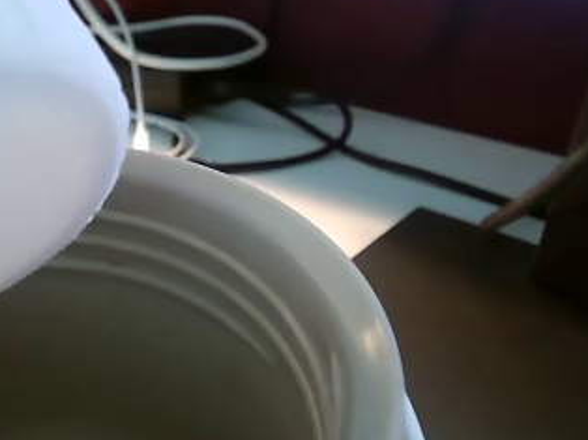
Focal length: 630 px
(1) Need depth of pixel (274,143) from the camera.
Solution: It's about 0.448 m away.
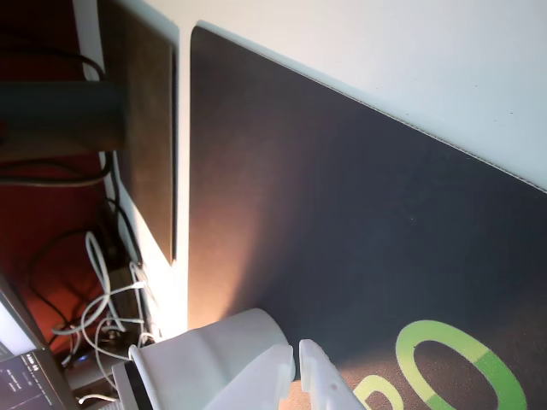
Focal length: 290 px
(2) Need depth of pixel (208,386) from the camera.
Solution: It's about 0.137 m away.
